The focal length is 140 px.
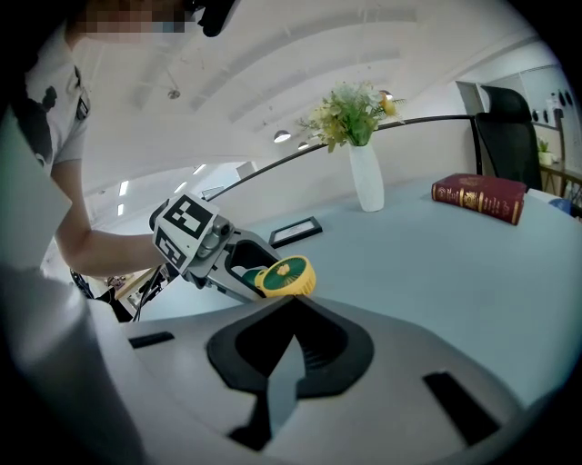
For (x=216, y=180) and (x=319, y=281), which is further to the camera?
(x=216, y=180)

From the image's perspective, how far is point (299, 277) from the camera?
163mm

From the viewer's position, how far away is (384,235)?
0.786 ft

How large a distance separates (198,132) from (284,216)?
13.274 feet

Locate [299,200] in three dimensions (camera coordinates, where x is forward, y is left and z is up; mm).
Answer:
(666, -23, 144)

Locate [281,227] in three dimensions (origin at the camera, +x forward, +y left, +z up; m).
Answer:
(0.518, 0.051, 0.007)

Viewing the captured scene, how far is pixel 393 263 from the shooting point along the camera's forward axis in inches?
6.78

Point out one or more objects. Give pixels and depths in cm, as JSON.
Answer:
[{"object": "fan", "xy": [284, 275], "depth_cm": 17.9}]

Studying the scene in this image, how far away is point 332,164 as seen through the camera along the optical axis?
1.817ft

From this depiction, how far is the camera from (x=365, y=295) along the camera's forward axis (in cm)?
14.9

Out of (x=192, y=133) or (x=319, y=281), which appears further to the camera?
(x=192, y=133)

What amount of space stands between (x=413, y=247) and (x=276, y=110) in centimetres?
511.7

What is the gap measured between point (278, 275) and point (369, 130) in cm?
35.6

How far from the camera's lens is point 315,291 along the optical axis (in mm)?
188

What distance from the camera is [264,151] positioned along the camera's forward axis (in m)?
5.081

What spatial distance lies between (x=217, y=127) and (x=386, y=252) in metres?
4.848

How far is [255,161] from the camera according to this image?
4840 mm

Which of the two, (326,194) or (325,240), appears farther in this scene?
(326,194)
